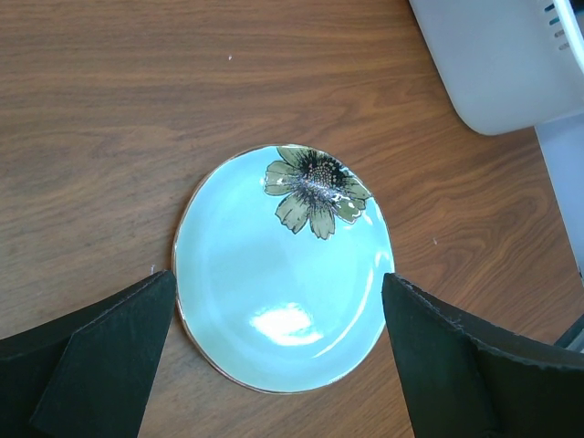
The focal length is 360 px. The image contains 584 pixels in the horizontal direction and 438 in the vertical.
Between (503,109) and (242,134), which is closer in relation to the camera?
(242,134)

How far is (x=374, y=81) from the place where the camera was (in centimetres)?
38.0

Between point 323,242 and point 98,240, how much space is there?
0.574ft

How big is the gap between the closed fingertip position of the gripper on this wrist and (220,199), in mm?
135

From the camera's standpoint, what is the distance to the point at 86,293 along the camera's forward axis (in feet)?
0.763

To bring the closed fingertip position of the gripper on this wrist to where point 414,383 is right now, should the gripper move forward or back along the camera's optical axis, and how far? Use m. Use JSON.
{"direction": "back", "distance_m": 0.039}

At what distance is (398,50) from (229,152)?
247 millimetres

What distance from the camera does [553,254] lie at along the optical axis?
0.509 meters

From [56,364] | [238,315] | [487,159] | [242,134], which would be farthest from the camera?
[487,159]

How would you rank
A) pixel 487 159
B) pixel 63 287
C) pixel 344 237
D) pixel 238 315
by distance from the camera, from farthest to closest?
pixel 487 159
pixel 344 237
pixel 238 315
pixel 63 287

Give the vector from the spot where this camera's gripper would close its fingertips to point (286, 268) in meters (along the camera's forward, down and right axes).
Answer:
(0.147, 0.014, -0.001)

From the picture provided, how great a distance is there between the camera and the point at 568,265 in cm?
52.5

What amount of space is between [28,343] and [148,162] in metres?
0.205

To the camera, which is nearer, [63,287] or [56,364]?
[56,364]

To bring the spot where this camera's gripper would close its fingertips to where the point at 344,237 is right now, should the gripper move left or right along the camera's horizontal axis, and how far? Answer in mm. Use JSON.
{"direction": "right", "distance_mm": 51}

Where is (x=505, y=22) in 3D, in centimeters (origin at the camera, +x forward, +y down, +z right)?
(33.1, -18.8, 19.5)

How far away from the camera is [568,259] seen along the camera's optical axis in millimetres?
527

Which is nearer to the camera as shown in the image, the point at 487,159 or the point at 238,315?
the point at 238,315

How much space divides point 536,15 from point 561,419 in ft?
1.209

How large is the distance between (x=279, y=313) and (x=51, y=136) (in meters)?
0.205

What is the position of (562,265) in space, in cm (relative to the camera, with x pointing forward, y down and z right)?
(51.8, 6.5, 39.0)

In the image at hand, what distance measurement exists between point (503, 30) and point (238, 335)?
0.366 m

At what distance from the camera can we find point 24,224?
0.726ft

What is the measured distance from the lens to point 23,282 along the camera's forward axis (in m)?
0.217

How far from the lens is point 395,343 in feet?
0.421

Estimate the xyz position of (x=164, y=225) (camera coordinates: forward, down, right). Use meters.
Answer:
(0.261, 0.003, -0.098)

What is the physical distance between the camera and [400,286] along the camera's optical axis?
4.91 inches
